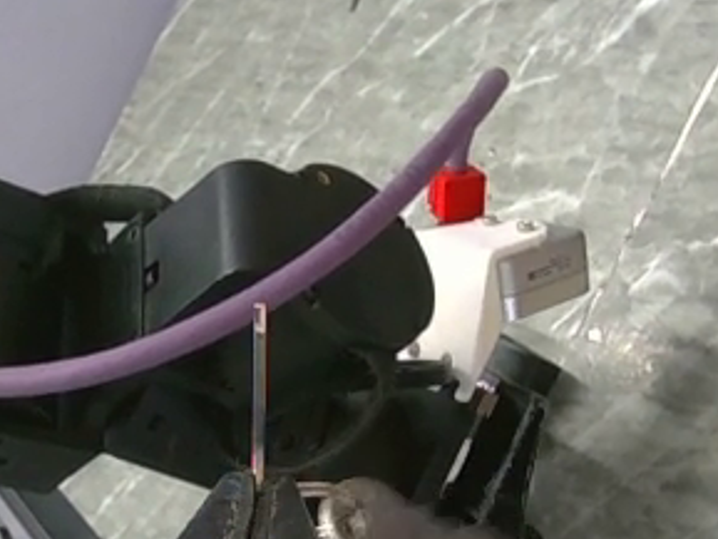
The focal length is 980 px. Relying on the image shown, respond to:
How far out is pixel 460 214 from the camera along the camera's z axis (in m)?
0.367

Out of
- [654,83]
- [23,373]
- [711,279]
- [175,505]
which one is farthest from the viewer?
[175,505]

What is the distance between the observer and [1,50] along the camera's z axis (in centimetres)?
78.9

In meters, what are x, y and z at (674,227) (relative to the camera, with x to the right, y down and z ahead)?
(0.136, -0.017, 0.438)

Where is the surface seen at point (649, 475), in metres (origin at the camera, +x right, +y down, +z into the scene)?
(0.118, 0.085, 0.400)

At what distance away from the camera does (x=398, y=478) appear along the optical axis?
33.0cm

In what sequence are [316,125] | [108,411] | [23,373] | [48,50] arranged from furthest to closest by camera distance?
[48,50] > [316,125] > [108,411] > [23,373]

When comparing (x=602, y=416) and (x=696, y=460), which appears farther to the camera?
(x=602, y=416)

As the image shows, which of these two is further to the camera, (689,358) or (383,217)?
(689,358)

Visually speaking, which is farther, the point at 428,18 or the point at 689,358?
the point at 428,18

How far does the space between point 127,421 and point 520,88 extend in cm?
32.5

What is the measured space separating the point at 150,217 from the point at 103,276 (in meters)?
0.022

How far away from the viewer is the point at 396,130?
585 mm

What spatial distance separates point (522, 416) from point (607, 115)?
0.197 m

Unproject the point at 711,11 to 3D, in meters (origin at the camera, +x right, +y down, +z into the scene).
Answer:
(0.159, -0.116, 0.469)

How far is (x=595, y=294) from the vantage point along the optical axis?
45.1 cm

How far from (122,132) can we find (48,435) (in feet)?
1.930

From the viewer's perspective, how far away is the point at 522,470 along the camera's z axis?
347 millimetres

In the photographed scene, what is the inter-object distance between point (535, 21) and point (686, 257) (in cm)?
17.5

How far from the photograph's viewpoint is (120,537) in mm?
618

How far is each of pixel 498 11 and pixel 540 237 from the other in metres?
0.255

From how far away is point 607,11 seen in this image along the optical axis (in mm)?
511

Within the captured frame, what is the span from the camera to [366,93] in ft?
2.020
